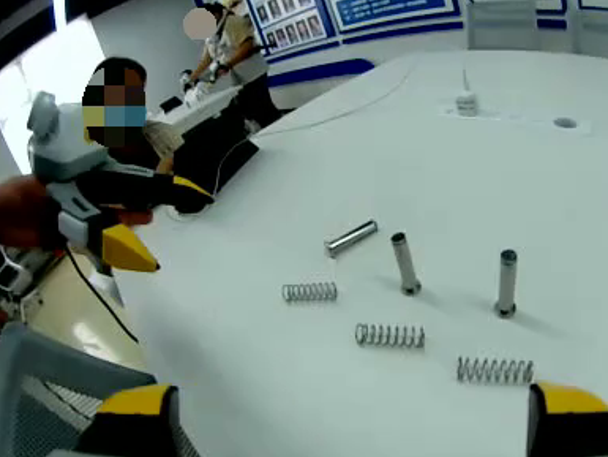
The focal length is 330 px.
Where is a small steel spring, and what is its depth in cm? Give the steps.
Pixel: (397, 336)
Opposite edges: (355, 333), (423, 337)
Size in the image = √((423 − 355)² + (337 − 333)²) = 68 px
Actual size ≈ 5.2 cm
Distance from the camera = focal length × actual size ÷ size in the image = 330 × 5.2 ÷ 68 = 25.2 cm
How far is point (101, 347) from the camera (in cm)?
146.6
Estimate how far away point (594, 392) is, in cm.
15.5
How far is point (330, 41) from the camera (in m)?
2.73
